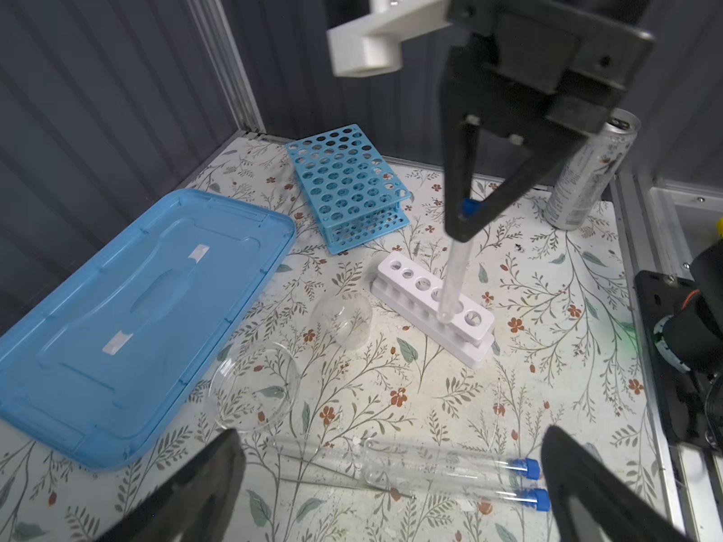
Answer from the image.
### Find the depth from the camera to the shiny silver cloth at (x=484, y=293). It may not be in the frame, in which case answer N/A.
N/A

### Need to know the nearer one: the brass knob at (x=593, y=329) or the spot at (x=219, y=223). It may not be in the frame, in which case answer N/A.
N/A

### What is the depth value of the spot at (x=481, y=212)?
157 mm

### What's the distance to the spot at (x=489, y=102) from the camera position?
123 mm

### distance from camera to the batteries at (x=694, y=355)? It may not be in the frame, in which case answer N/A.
N/A

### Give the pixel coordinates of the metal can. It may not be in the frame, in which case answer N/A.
(x=590, y=173)

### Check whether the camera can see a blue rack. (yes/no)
Yes

